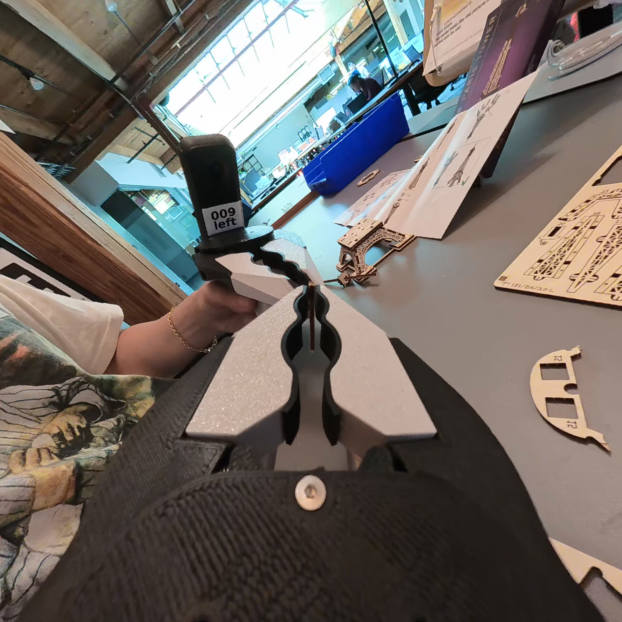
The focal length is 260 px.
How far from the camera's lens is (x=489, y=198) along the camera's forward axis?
0.268m

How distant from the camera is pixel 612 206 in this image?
17.0 cm

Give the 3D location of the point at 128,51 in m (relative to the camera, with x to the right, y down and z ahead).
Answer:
(-2.708, -3.850, 3.865)

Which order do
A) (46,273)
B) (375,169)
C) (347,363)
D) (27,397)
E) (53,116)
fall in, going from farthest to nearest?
(53,116) > (46,273) > (375,169) > (27,397) > (347,363)

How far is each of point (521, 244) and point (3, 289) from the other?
0.523 metres

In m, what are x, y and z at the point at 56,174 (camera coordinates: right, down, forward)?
(-4.056, -2.182, 4.159)

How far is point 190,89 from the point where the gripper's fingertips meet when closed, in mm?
6707

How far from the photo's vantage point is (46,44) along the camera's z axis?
303.0 cm

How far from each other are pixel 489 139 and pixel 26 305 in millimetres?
531

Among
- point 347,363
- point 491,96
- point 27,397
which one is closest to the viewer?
point 347,363

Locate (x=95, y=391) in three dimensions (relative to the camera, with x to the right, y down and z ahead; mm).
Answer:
(-220, 82, 266)

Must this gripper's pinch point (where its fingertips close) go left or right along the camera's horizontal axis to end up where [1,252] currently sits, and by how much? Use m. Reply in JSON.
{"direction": "left", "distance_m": 0.853}

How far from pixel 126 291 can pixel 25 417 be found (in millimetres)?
841

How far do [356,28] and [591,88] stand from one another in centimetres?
678.0

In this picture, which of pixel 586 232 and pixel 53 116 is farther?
pixel 53 116

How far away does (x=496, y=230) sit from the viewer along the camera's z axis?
22.6 centimetres

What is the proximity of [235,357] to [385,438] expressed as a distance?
5.1 centimetres

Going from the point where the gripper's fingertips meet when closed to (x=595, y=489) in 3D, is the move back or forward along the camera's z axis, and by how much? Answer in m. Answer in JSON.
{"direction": "back", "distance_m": 0.058}

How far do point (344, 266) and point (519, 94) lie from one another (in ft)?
0.768

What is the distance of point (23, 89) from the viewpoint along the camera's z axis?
3258 millimetres

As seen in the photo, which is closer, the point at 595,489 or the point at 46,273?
the point at 595,489

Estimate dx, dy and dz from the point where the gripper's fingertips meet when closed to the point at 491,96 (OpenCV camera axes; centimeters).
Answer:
(19.3, -21.6, 12.7)

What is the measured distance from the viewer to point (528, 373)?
134 mm

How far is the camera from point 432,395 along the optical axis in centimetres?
7.3

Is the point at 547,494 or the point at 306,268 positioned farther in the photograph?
the point at 306,268

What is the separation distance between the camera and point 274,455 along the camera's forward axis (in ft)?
0.642

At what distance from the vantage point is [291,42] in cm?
490.2
